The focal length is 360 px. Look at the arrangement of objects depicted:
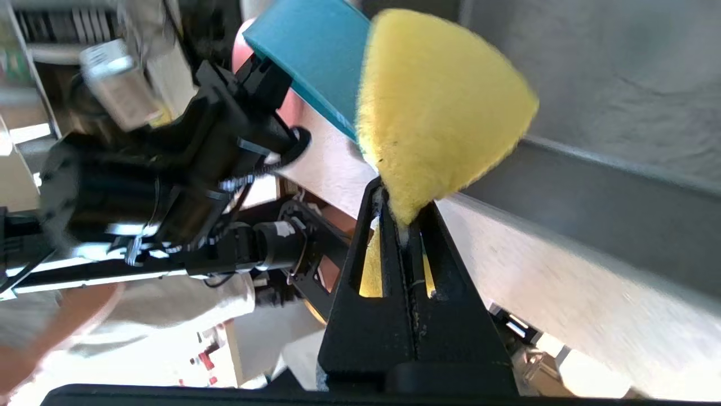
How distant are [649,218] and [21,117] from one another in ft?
5.258

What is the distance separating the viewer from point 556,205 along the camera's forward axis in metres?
0.378

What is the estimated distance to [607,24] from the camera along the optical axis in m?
0.414

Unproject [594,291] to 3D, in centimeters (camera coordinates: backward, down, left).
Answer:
(-31.9, 7.7, -20.7)

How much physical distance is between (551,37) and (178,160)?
46.2 centimetres

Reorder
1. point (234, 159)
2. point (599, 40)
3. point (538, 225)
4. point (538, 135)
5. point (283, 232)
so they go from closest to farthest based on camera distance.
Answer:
point (234, 159) < point (538, 225) < point (599, 40) < point (538, 135) < point (283, 232)

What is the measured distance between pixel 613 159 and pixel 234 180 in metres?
0.455

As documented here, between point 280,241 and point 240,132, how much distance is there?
42.6 centimetres

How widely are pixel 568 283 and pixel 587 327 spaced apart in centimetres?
4.5

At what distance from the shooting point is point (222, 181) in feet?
0.925

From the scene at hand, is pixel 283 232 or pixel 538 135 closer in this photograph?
pixel 538 135

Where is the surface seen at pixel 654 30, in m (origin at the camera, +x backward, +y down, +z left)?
(-0.386, -0.187, -0.315)

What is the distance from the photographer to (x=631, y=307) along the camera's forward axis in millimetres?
299

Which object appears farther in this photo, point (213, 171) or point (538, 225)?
point (538, 225)

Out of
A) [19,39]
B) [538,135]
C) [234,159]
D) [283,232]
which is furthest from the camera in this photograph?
[19,39]

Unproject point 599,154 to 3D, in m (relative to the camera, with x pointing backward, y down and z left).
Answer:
(-0.464, -0.065, -0.307)

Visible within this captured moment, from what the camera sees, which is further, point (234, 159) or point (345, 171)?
point (345, 171)

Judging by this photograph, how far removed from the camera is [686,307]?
27.0cm

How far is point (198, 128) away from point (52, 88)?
4.247 ft

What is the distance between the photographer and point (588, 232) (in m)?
0.337

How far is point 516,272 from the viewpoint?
0.373m

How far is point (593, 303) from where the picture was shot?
1.061ft

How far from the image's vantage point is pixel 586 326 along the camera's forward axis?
0.334 meters
